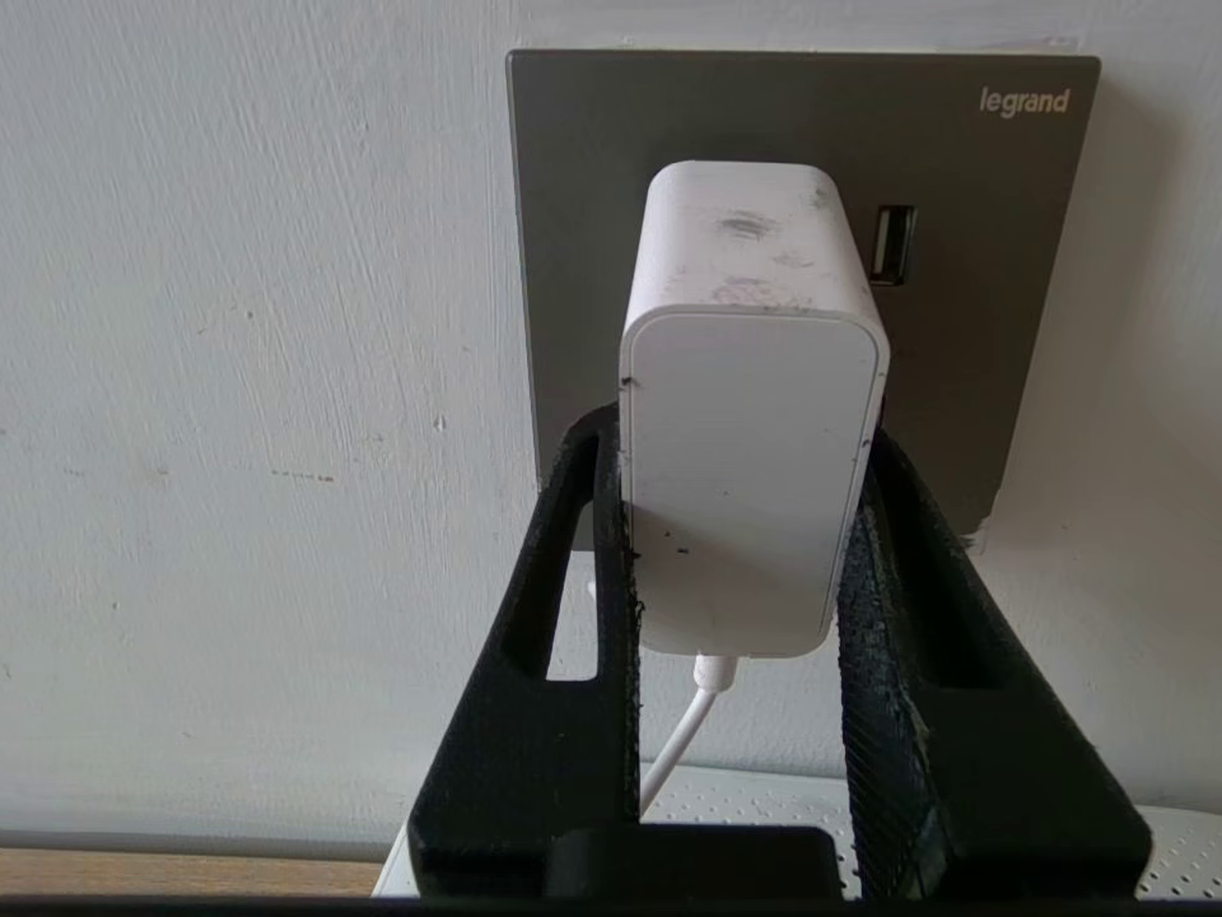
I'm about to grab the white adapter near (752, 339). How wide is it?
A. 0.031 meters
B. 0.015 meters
A

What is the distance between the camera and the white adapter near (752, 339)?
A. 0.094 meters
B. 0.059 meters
A

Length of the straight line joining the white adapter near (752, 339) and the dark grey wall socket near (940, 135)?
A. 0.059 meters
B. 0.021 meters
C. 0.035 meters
A

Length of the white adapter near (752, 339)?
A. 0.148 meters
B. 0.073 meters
B

